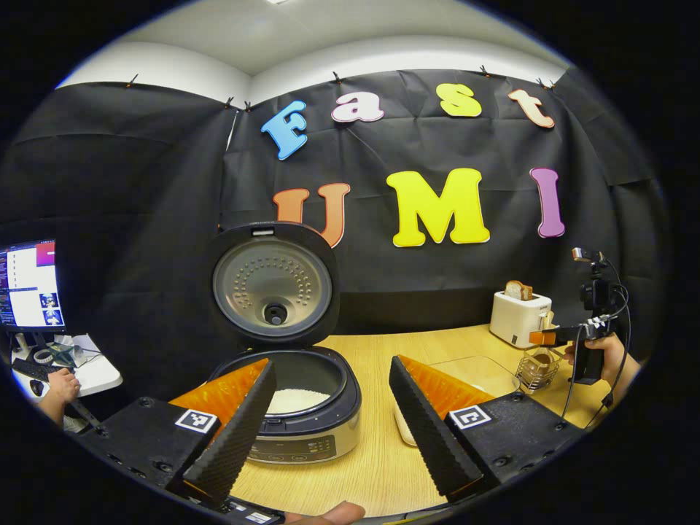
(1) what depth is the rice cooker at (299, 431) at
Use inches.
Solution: 6.4 in
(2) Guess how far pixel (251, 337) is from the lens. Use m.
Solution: 0.328 m
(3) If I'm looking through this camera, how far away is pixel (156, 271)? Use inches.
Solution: 24.7 in
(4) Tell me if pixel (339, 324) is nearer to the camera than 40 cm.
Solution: No
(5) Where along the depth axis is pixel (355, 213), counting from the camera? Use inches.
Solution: 31.3 in
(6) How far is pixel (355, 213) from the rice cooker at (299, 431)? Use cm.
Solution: 74.1 cm
